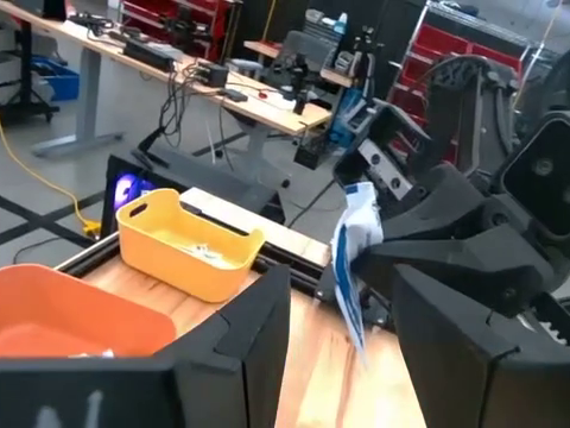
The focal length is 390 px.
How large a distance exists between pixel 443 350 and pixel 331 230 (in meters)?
2.711

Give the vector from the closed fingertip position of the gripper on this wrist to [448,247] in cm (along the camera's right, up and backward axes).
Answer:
(4.6, 0.7, -3.5)

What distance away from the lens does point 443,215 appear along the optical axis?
16.1 centimetres

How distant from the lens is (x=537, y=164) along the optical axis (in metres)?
0.170

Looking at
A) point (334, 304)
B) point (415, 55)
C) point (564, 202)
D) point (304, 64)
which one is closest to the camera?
point (564, 202)

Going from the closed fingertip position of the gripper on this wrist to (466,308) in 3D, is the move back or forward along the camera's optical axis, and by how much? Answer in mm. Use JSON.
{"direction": "back", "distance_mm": 35}

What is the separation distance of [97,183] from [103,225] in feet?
3.619

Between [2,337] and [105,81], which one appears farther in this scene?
[105,81]

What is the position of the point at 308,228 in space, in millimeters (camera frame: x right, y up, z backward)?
(164, -103, -2670)

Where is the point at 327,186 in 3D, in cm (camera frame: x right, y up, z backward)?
(37.8, 24.7, -340.2)

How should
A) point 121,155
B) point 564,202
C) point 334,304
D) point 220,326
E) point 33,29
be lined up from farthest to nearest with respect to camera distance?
point 33,29
point 121,155
point 334,304
point 564,202
point 220,326

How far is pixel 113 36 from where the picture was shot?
2.173 m

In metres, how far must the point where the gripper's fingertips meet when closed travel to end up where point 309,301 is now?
0.544

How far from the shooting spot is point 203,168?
53.50 inches

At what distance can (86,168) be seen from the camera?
245.1 centimetres

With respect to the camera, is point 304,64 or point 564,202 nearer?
point 564,202

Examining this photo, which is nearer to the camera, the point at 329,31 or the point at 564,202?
the point at 564,202

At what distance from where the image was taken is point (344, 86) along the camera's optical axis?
11.882 ft

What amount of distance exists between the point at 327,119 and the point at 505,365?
7.393 ft

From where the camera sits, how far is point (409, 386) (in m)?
0.537

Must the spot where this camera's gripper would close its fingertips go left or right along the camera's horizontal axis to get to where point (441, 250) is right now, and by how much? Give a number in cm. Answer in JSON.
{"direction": "right", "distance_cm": 4.2}

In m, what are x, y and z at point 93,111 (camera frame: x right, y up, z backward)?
(-1.287, 0.692, -2.662)

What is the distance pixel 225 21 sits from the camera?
4191 mm

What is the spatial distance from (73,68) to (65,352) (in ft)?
11.157

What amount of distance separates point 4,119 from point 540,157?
3.070 meters

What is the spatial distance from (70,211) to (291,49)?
1649 millimetres

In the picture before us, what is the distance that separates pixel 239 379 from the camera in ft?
0.184
